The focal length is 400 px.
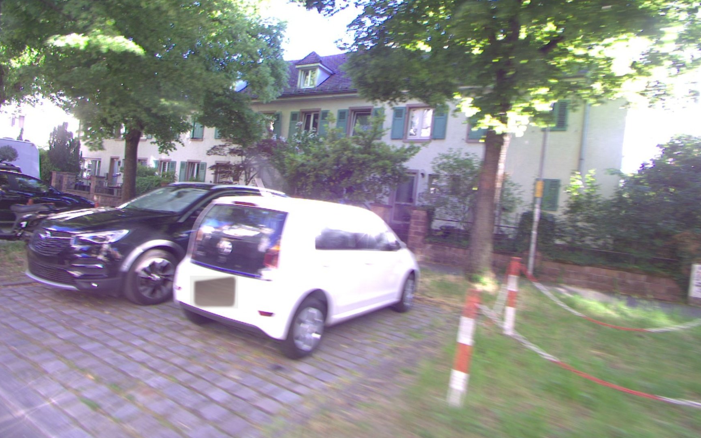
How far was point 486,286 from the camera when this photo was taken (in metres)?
7.72

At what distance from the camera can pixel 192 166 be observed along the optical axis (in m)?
25.1

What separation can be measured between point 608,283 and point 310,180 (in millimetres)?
9045

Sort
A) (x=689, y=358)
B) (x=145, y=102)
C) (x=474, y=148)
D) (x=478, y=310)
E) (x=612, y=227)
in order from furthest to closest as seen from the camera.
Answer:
(x=474, y=148)
(x=612, y=227)
(x=145, y=102)
(x=478, y=310)
(x=689, y=358)

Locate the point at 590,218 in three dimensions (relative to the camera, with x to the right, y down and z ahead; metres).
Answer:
(7.00, 0.00, 11.55)

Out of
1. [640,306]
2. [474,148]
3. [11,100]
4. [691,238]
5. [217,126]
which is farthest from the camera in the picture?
[11,100]

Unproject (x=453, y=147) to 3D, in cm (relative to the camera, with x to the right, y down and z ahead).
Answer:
(415, -279, 1608)

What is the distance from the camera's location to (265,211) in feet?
12.6

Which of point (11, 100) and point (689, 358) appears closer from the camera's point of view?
point (689, 358)

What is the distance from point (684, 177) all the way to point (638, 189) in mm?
1584

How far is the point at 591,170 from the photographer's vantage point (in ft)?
44.2

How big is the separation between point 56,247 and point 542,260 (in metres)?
10.3

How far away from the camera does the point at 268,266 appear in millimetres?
3706

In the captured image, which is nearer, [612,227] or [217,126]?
[612,227]

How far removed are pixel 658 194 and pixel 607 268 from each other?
2649mm

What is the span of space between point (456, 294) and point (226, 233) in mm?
4413

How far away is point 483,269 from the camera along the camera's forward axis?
26.0 feet

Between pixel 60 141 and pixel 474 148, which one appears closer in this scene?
pixel 474 148

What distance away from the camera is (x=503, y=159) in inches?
317

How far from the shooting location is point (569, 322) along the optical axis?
565 cm

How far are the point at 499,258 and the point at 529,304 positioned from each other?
177 inches

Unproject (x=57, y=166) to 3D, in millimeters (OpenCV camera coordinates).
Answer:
(-18731, -3262, 25828)

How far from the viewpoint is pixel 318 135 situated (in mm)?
19523
